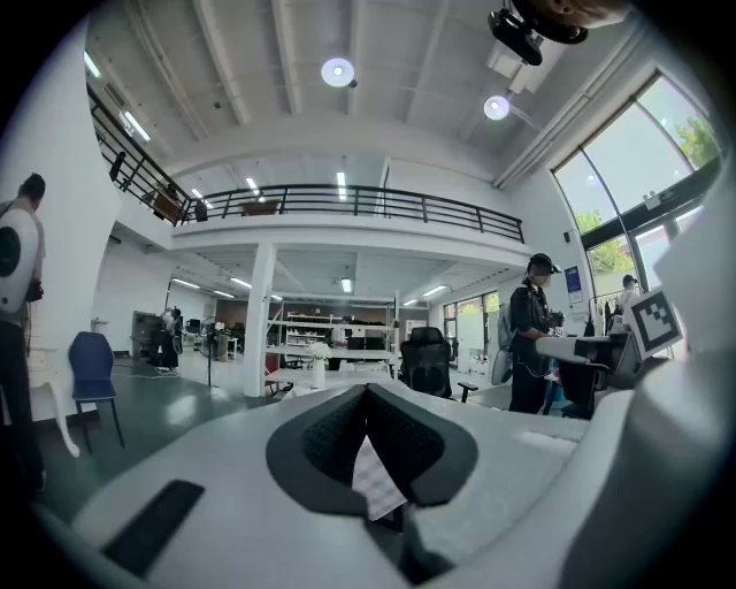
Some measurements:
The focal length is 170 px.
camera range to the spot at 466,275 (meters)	4.50
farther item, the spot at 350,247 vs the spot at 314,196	spot at 314,196
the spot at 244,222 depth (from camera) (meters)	2.52
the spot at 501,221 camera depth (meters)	3.35
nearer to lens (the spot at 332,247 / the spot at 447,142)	spot at 332,247
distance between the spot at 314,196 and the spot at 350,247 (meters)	1.66
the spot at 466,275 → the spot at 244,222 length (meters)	5.35
